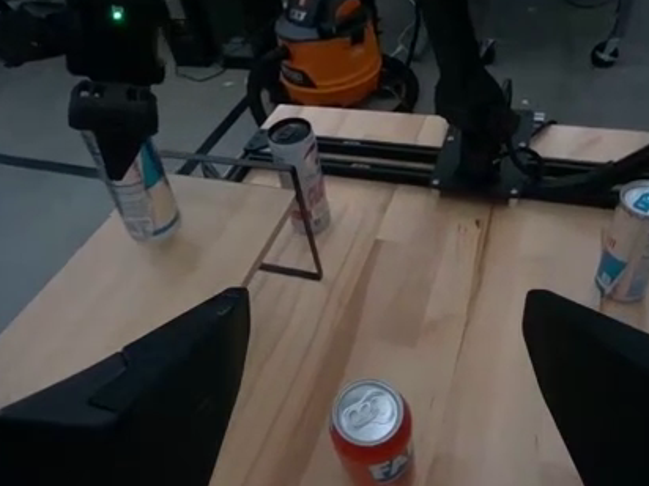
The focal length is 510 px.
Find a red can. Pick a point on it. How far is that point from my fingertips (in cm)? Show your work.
Where the fingertips would meet: pixel (392, 315), depth ≈ 11.0 cm
Red can: pixel (370, 416), depth ≈ 38.3 cm
Ahead = object depth - fingertip depth = 38.3 - 11.0 = 27.3 cm
Right of the fingertips ≈ 0.9 cm
Down from the fingertips ≈ 12.4 cm
Distance = √(ahead² + right² + down²) = √(27.3² + 0.9² + 12.4²) = 30.0 cm
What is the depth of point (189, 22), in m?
2.991
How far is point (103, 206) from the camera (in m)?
2.298
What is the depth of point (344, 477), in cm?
47.2
